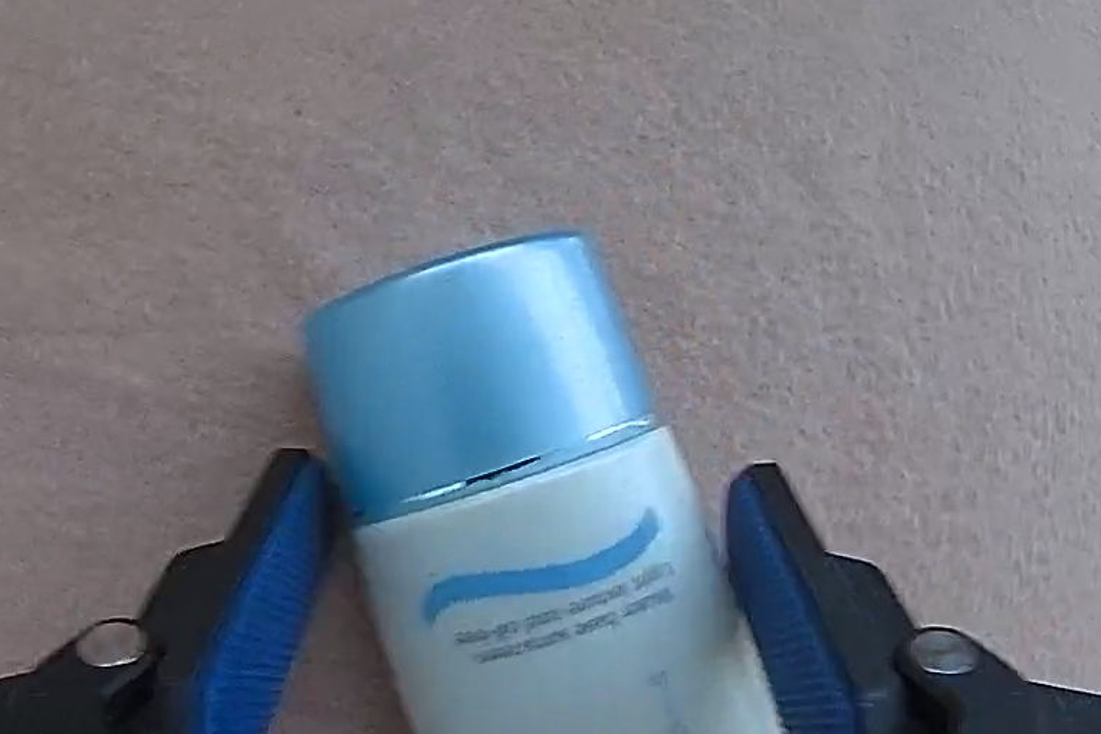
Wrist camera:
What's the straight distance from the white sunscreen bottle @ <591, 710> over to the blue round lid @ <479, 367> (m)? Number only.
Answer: 0.044
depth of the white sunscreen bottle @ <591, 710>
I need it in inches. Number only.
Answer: 3.7
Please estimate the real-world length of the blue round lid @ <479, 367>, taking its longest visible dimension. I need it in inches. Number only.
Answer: 1.6
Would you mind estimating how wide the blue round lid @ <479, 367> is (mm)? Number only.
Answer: 28
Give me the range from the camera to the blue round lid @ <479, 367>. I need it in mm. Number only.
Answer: 105
